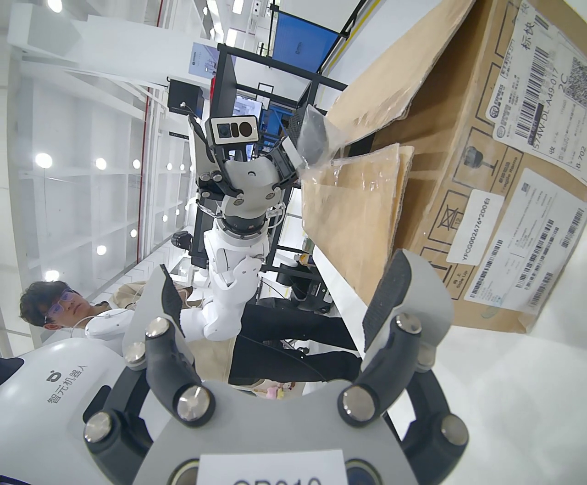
Question: How far off is pixel (211,363) from whoever took this picture in millimeters?
Answer: 807 mm

Question: What's the z-distance of pixel (501,275) from the camera in millimeters?
Answer: 164 mm

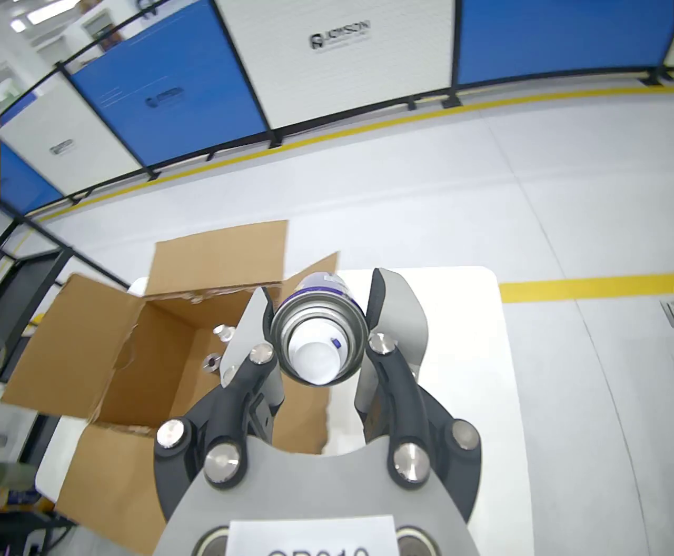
Question: How far off is pixel (523,205) from whoever took this picture in millimeters?
Answer: 1250 mm

Question: What's the z-distance of pixel (548,439) from the camera in millimeters?
Answer: 718 mm

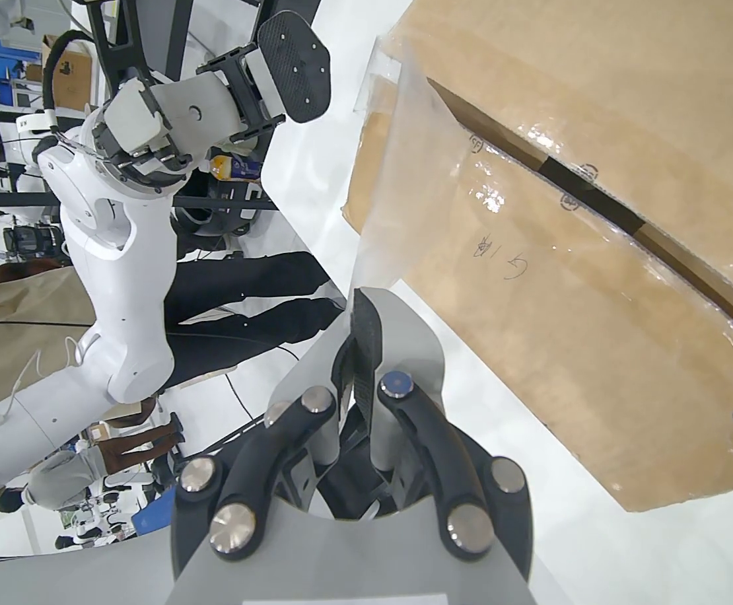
Question: How far off is pixel (594,30) from whoever took this picture in millimeters?
Answer: 148 mm

Question: What's the z-distance of pixel (543,272) from the camera in millimeters?
Answer: 189 mm

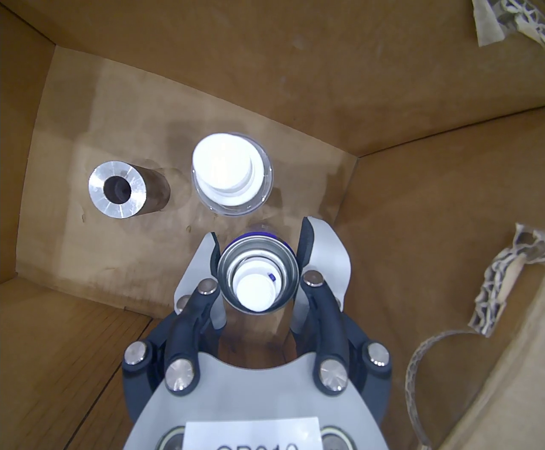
Question: How far off is pixel (120,282) from whoever took this picture in millimeters?
Answer: 198 mm

Question: What's the z-distance of pixel (263,204) from the camera in millimeters?
Answer: 197 mm

